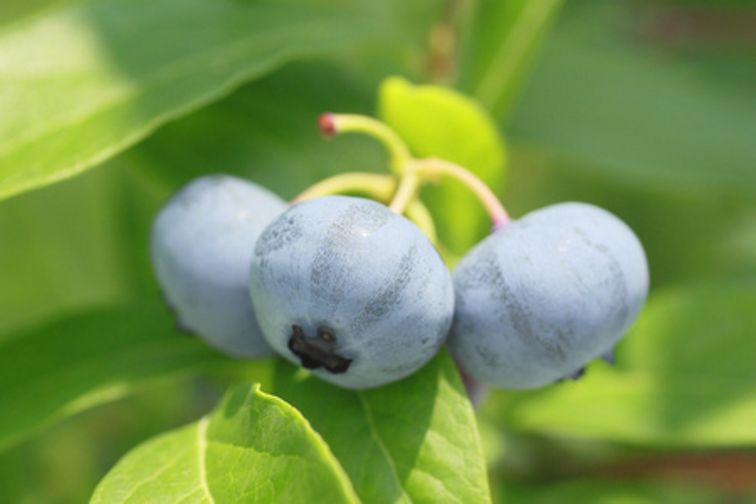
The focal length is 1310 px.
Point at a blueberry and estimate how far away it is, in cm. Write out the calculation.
Position in the image: (350, 291)
Edge pixels: (259, 239), (442, 343)
Size in pixels = sqrt((442 - 259)^2 + (343 - 239)^2) = 210 px
True size ≈ 1.5 cm
Depth = focal length * true size / size in pixels = 1310 * 1.5 / 210 = 9.4 cm
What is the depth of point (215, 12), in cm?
12.8
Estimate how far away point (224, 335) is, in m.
0.11
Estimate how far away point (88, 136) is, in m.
0.11
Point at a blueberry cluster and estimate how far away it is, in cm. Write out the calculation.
Position in the image: (393, 283)
Edge pixels: (155, 262), (642, 303)
Size in pixels = sqrt((642 - 155)^2 + (303 - 262)^2) = 489 px
True size ≈ 3.6 cm
Depth = focal length * true size / size in pixels = 1310 * 3.6 / 489 = 9.6 cm
